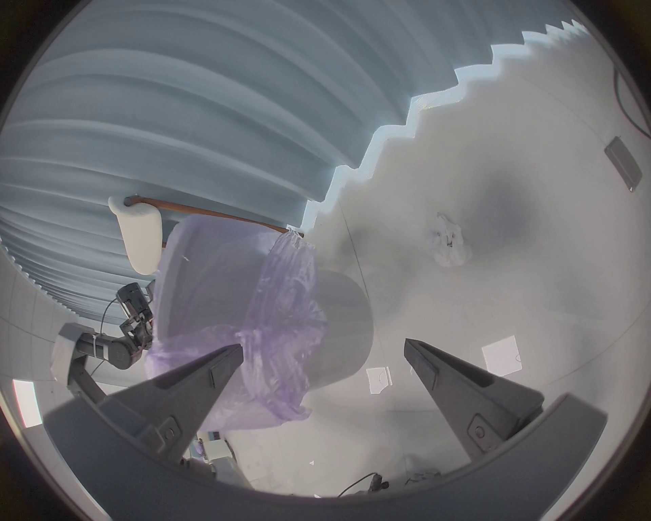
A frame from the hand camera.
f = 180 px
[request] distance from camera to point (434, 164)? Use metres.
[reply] 0.404 metres, roughly.
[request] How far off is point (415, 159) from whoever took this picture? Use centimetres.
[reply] About 45.2 centimetres from the camera.
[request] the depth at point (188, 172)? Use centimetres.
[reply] Maybe 47.1 centimetres.
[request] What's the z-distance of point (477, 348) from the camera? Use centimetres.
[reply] I'd say 27.4 centimetres.
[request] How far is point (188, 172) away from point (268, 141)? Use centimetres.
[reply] That's roughly 29.6 centimetres.
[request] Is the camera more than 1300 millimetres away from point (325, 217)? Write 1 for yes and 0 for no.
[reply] 0
